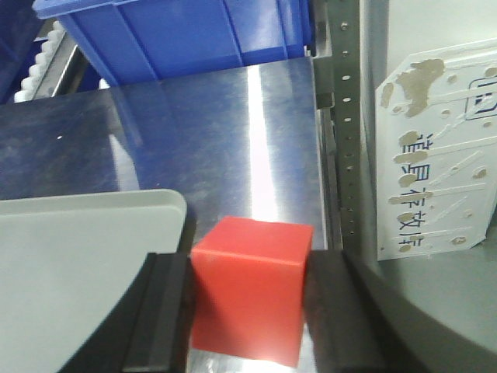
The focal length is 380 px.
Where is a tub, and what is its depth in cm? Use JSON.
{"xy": [179, 35], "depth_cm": 50.3}
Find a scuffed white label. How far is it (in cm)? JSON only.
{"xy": [435, 155], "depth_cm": 82.5}
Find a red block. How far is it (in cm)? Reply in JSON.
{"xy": [249, 299], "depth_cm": 10.8}
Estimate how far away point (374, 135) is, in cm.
81.6
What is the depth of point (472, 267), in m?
1.030
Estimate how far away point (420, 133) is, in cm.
78.7
